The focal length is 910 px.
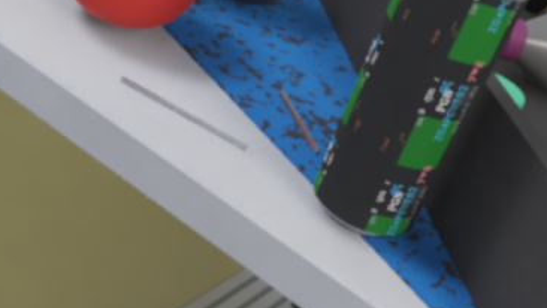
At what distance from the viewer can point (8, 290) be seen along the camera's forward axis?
1.243 m

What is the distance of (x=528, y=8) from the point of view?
810mm

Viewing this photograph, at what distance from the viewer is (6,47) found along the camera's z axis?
47.2 cm

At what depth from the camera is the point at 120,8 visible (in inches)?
19.32

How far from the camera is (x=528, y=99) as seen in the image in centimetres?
63.7

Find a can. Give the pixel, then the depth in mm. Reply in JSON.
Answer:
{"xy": [419, 84], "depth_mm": 381}

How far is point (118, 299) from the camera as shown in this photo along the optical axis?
1533mm

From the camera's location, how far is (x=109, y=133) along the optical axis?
449mm
